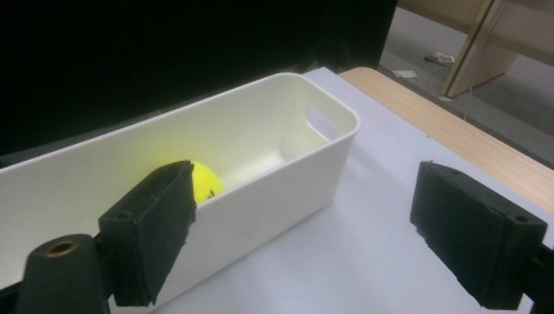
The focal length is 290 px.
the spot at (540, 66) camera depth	180 cm
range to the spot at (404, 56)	189 cm
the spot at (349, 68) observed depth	141 cm
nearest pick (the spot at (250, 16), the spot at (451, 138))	The spot at (451, 138)
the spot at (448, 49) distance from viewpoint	196 cm
